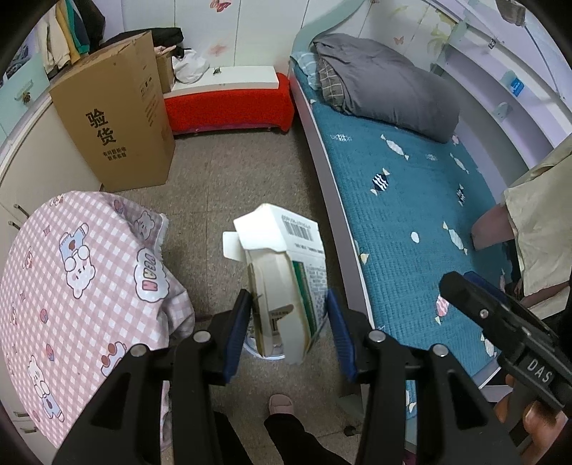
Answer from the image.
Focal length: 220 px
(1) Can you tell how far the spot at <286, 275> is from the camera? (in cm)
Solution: 9.3 centimeters
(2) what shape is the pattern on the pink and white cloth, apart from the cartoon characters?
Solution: small checks
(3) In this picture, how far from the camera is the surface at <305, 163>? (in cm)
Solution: 131.2 centimeters
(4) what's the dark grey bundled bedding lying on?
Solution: It's lying on the blue bed with the fish pattern.
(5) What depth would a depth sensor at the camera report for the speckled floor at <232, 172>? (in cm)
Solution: 120.7 centimeters
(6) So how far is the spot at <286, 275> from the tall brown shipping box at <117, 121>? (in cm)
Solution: 108.0 centimeters
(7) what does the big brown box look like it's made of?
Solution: cardboard
